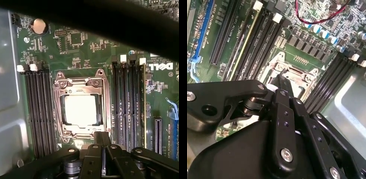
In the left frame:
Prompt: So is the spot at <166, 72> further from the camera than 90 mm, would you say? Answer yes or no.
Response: yes

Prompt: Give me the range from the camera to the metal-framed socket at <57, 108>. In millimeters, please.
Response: 204

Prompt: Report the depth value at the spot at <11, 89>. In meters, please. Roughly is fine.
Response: 0.20

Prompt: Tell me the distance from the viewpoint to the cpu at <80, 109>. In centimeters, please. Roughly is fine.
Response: 19

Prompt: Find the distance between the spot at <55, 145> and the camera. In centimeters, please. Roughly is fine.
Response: 22

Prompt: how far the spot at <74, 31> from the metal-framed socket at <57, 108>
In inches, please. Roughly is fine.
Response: 4

